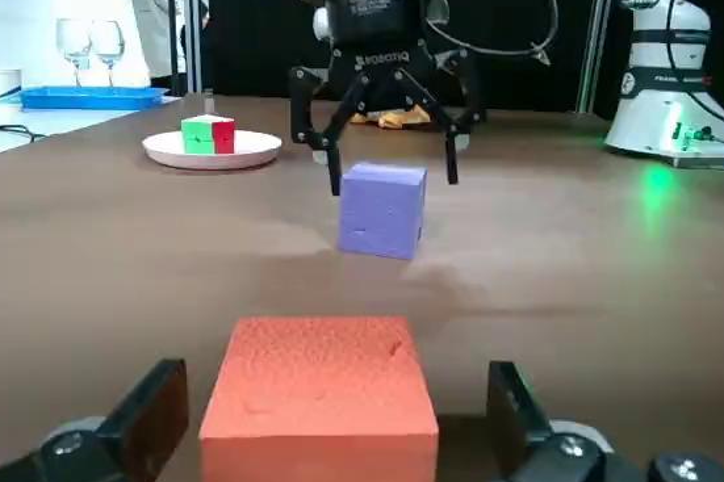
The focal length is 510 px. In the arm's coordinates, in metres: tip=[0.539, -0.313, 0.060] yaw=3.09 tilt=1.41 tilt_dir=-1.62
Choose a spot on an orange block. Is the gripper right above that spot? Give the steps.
Orange block: at (319, 407)
Where the gripper would land: (340, 368)
Offset right in the image ≈ -0.005 m
Offset up in the image ≈ -0.020 m
Image right, in the arm's axes = (cos(yaw), sin(yaw)) = (cos(3.09), sin(3.09)) = (-0.999, 0.052)
Image up, in the arm's axes = (-sin(yaw), cos(yaw)) = (-0.052, -0.999)
Move = offset right * image right + offset up * image up = -0.005 * (-0.999, 0.052) + (-0.020) * (-0.052, -0.999) = (0.006, 0.020) m
Goal = tip + move = (0.539, -0.313) + (0.006, 0.020) = (0.545, -0.293) m
Length of the move = sqrt(0.006^2 + 0.020^2) = 0.021 m
Lined up (within 0.02 m)? 0.021 >= 0.02, so no
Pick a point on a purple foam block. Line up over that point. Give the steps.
Purple foam block: at (381, 210)
Where the gripper would land: (340, 368)
Offset right in the image ≈ 0.015 m
Offset up in the image ≈ 0.237 m
Image right, in the arm's axes = (cos(yaw), sin(yaw)) = (cos(3.09), sin(3.09)) = (-0.999, 0.052)
Image up, in the arm's axes = (-sin(yaw), cos(yaw)) = (-0.052, -0.999)
Move = offset right * image right + offset up * image up = 0.015 * (-0.999, 0.052) + 0.237 * (-0.052, -0.999) = (-0.027, -0.236) m
Goal = tip + move = (0.539, -0.313) + (-0.027, -0.236) = (0.512, -0.549) m
Length of the move = sqrt((-0.027)^2 + (-0.236)^2) = 0.238 m
Lined up before the move (within 0.02 m)? 0.238 >= 0.02, so no
